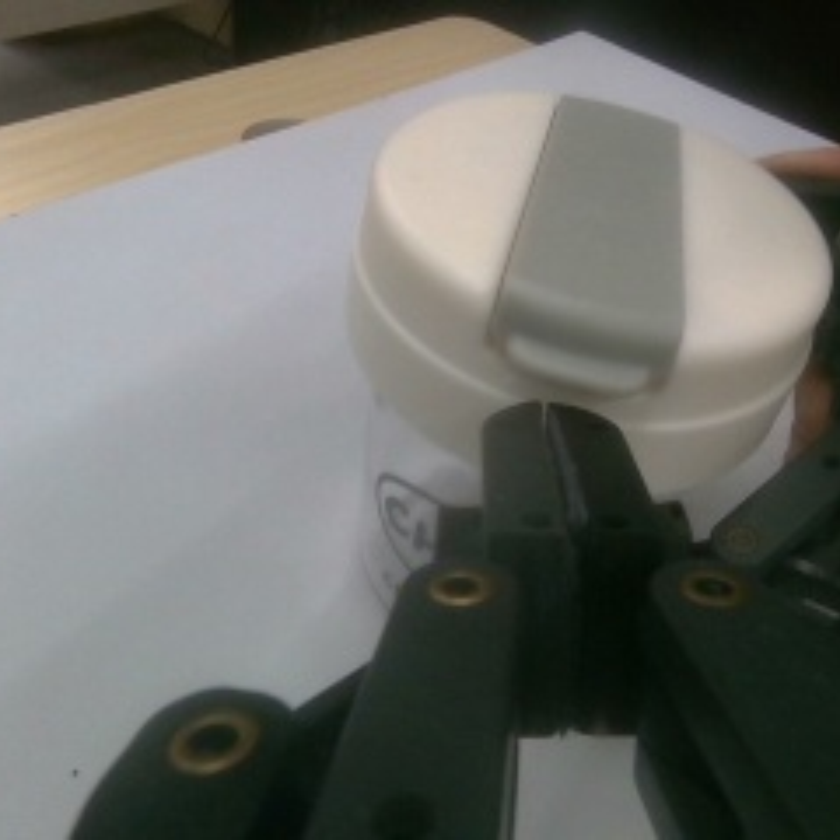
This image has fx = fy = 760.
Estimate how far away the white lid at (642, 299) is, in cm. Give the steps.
Actual size ~ 7.0 cm
Opposite edges: (360, 252), (808, 327)
Apparent size = sqrt((808 - 360)**2 + (327 - 252)**2) = 454 px
Depth = focal length * actual size / apparent size = 760 * 7.0 / 454 = 11.7 cm
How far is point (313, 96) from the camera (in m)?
0.44
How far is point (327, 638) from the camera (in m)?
0.19
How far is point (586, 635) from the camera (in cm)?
7.9
